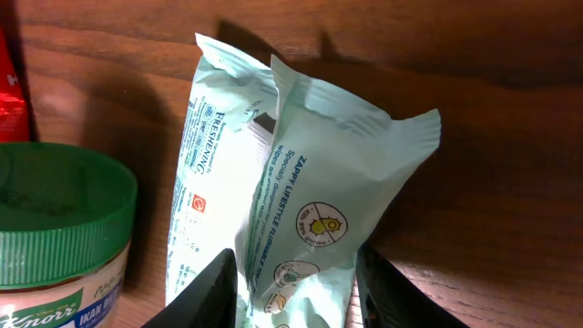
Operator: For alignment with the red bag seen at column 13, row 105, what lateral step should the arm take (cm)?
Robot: Roughly 15cm to the left for the red bag.
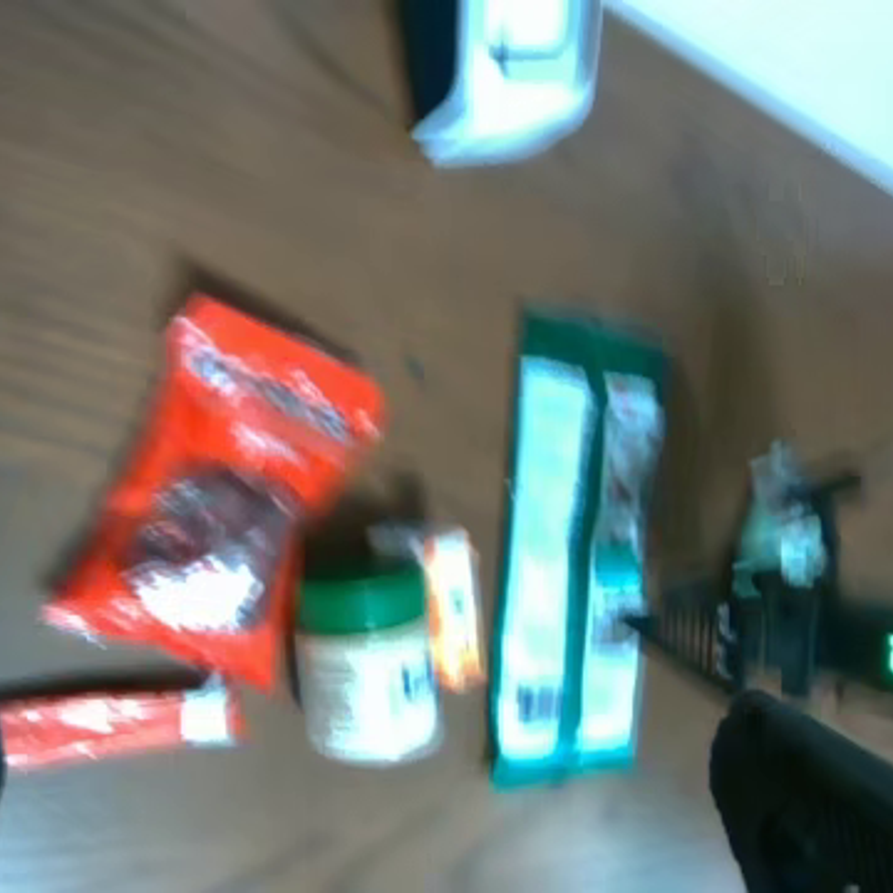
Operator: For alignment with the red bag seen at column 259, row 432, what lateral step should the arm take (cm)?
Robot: Roughly 4cm to the left for the red bag seen at column 259, row 432.
